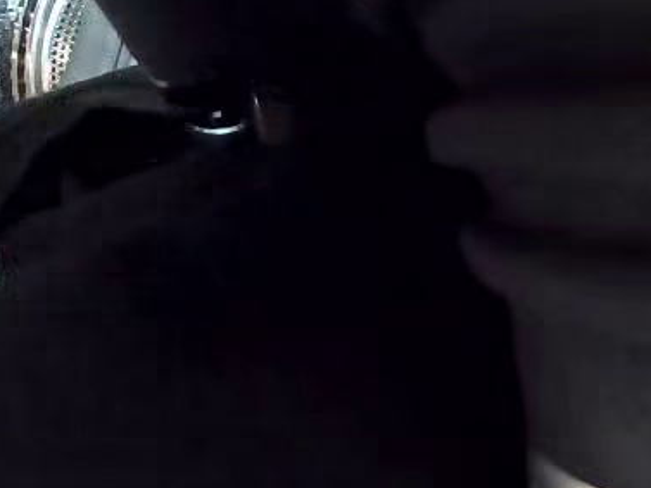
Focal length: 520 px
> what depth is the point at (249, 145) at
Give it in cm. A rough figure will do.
13 cm
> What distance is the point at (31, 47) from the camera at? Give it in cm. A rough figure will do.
59 cm
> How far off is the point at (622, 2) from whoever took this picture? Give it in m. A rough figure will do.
0.05 m
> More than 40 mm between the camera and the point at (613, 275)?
Yep
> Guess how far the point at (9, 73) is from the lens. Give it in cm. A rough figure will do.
58 cm
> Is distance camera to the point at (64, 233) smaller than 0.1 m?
Nope
